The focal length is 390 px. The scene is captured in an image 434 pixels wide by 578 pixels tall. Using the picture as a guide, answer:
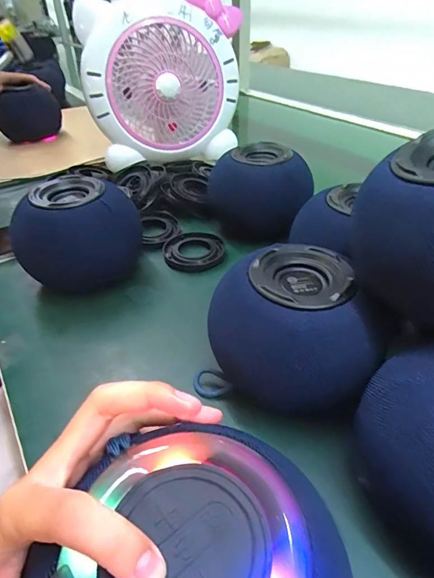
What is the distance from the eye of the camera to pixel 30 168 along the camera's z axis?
79.7 centimetres

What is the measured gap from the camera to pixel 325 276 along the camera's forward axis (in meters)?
0.286

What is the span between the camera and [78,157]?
83.2cm

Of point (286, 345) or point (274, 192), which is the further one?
point (274, 192)

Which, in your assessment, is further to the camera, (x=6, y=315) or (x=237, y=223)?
(x=237, y=223)

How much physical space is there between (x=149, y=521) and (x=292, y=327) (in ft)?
0.487

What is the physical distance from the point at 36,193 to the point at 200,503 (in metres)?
0.342

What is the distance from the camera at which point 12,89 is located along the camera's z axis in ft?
2.458

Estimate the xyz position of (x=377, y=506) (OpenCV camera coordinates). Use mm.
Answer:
(102, 139, 246)

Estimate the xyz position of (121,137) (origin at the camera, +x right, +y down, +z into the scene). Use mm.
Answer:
(-152, -242, 615)

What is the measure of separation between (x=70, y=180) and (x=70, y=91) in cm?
88.9

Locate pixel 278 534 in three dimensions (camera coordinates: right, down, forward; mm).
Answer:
(23, 93, 147)

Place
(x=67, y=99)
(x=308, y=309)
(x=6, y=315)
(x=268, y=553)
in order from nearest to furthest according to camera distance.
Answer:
(x=268, y=553) → (x=308, y=309) → (x=6, y=315) → (x=67, y=99)

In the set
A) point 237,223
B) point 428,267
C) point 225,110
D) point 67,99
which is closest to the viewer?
point 428,267

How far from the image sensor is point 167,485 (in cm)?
16.1

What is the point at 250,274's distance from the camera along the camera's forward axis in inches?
11.04

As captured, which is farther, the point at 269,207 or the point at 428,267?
the point at 269,207

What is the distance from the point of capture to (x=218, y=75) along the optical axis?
2.104ft

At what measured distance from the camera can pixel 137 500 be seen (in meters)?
0.156

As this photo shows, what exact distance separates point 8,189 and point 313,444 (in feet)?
1.969

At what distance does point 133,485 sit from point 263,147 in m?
0.436

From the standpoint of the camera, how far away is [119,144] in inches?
25.02

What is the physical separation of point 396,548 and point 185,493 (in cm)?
16.1
